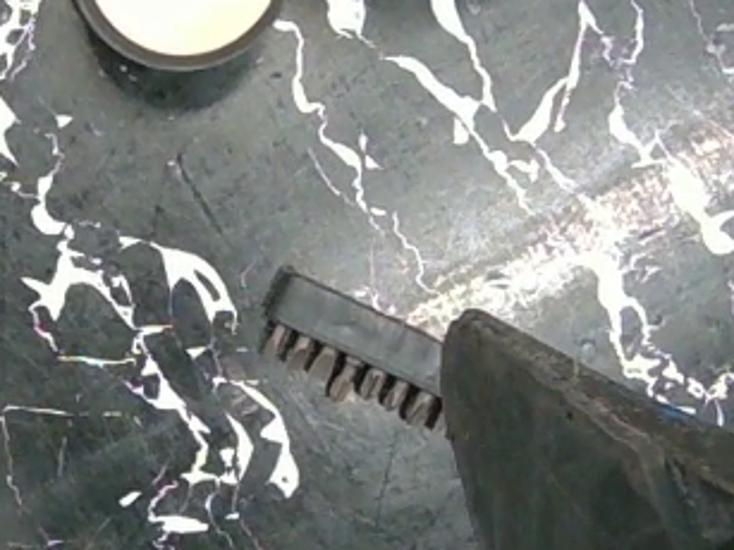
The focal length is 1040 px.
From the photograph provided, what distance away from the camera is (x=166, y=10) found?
0.233 meters

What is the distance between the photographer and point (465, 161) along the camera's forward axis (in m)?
0.301

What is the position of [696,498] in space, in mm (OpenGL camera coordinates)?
(25, -18, -91)

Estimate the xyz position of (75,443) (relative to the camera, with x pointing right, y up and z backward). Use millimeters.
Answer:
(-83, -48, -287)

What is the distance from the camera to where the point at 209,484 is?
29.6cm

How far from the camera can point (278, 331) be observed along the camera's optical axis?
290mm

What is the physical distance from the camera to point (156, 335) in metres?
0.289

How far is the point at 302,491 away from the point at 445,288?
0.070 m

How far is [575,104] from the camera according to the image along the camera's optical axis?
1.003 feet

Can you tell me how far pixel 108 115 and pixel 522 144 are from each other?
117mm

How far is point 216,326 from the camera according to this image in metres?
0.292

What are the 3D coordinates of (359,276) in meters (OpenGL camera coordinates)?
(-0.003, 0.000, -0.298)

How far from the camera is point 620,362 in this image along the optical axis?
31.6 centimetres

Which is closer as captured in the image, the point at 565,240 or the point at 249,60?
the point at 249,60

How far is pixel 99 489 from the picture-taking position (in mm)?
289

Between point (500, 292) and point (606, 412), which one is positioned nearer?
point (606, 412)

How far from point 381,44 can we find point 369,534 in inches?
5.47

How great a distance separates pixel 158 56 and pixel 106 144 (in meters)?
0.053

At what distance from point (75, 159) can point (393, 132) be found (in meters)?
0.090

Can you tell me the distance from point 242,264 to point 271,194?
0.021 meters

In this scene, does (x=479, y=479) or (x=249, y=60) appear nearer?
(x=479, y=479)

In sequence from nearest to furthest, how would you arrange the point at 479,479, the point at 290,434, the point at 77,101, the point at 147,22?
1. the point at 479,479
2. the point at 147,22
3. the point at 77,101
4. the point at 290,434

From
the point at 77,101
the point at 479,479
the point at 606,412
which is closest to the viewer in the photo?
the point at 606,412
